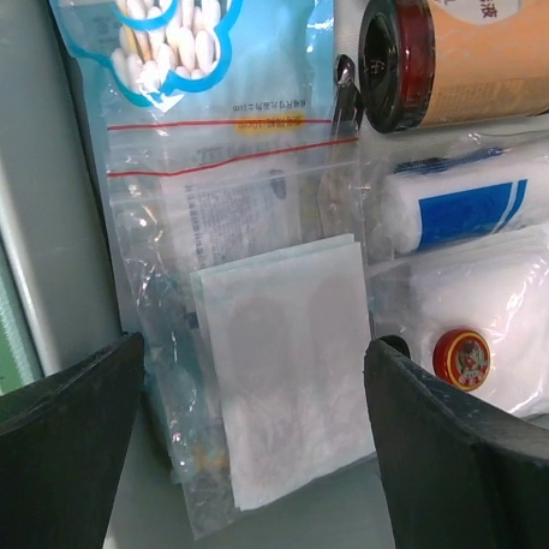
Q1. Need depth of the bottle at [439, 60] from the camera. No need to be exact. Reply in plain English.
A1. I'd estimate 6in.

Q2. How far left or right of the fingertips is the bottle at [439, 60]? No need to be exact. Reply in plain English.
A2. Close to 2in to the right.

